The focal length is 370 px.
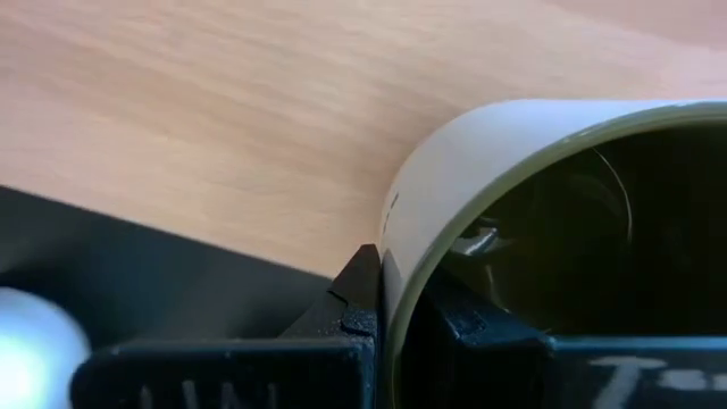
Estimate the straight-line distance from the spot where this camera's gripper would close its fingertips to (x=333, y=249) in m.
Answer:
0.05

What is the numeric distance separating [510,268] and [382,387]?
0.09m

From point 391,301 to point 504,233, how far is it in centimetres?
8.4

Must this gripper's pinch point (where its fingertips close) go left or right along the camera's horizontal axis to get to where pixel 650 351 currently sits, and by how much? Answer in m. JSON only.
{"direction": "right", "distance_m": 0.017}

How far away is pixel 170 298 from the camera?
0.22 m

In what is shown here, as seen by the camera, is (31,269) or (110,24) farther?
(31,269)

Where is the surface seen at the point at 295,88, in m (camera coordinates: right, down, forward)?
(-0.025, -0.046, 0.143)

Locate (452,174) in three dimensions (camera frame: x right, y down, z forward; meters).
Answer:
(0.021, -0.007, 0.085)

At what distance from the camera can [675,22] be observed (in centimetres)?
13.9

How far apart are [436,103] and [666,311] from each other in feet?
0.35

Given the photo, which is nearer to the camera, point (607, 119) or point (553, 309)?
point (607, 119)

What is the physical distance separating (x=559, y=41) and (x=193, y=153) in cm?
14.9

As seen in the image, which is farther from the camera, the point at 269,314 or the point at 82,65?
the point at 269,314

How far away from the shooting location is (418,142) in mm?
147

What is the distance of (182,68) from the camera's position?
142 mm

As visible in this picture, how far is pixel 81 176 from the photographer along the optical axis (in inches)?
6.11

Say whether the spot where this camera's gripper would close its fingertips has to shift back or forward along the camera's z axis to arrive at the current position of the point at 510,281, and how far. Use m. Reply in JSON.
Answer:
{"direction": "forward", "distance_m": 0.034}

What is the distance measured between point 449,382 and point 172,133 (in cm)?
13.8

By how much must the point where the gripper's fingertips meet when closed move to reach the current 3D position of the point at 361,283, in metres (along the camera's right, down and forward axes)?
(-0.010, -0.002, -0.030)

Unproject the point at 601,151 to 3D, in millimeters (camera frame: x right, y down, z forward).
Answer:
(85, -19, 129)

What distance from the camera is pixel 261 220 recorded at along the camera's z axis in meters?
0.16

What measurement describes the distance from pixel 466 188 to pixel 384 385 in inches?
1.64

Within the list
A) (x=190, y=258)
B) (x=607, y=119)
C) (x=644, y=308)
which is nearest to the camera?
(x=607, y=119)

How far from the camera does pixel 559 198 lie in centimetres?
13.8

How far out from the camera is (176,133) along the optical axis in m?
0.15

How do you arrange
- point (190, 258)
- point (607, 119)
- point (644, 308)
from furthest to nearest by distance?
point (190, 258), point (644, 308), point (607, 119)

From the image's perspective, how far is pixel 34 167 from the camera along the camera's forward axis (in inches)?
6.10
